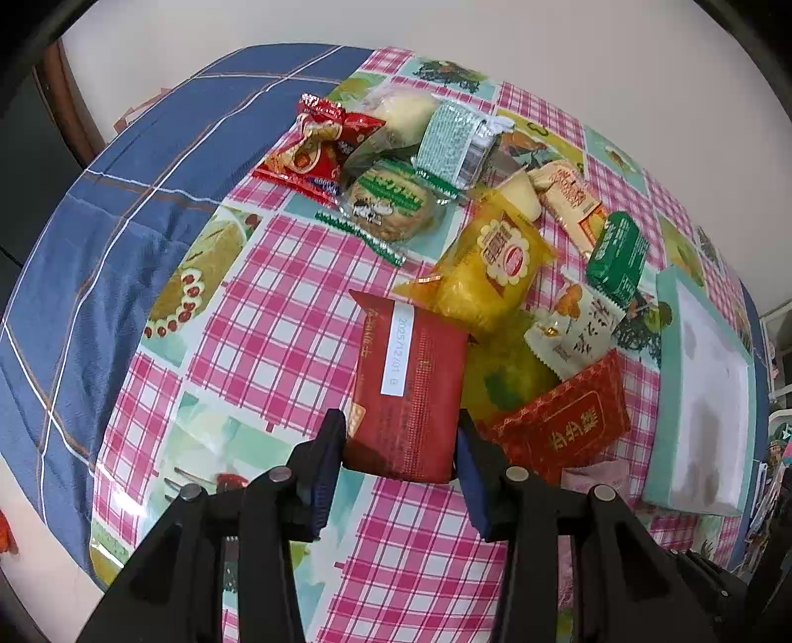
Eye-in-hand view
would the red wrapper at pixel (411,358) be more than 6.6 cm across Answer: no
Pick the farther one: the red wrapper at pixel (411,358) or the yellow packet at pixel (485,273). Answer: The yellow packet lies farther out.
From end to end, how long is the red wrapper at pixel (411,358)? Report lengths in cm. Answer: It's about 6.3 cm long.
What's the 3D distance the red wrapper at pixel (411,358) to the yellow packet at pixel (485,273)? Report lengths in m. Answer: Roughly 0.069 m.
